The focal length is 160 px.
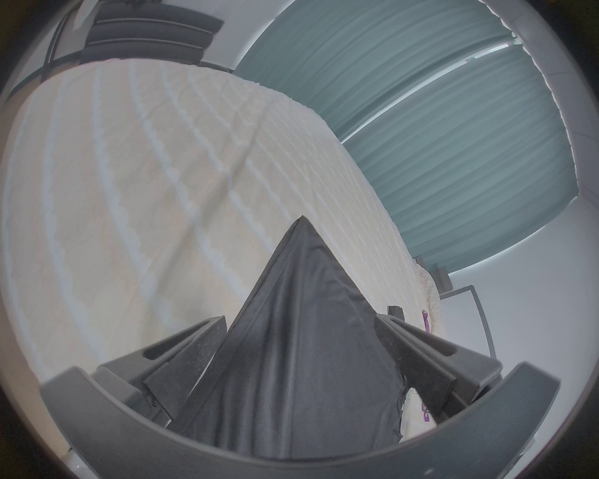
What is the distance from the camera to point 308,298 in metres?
0.235

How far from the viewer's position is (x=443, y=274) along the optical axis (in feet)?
4.518

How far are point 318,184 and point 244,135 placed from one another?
0.762 ft

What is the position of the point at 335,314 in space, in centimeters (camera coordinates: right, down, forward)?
(6.4, 12.9, 26.2)

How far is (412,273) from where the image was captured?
3.031 feet

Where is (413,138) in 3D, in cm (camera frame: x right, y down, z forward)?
(95.9, -84.2, 103.5)

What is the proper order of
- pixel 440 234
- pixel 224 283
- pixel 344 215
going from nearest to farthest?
pixel 224 283
pixel 344 215
pixel 440 234

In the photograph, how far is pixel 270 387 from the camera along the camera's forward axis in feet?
0.462

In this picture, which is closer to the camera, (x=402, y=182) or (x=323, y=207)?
(x=323, y=207)

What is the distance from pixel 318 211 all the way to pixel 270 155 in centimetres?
16.9

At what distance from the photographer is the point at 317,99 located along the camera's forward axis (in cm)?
120.3

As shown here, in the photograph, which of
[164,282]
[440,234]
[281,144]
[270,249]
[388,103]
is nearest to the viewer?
[164,282]

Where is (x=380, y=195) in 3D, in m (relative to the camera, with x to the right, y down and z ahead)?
(0.777, -0.418, 1.418)

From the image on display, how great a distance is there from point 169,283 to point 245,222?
12.5 cm

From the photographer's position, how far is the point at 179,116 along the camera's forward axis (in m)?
0.199

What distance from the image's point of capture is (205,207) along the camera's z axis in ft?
0.599

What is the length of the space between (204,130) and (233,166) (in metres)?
0.094

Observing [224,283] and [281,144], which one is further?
[281,144]

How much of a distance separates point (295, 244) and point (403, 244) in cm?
113.3

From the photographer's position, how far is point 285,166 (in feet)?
1.180

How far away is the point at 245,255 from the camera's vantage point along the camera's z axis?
201 mm

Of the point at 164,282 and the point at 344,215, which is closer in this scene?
the point at 164,282

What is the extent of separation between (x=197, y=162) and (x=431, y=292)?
1.526 m
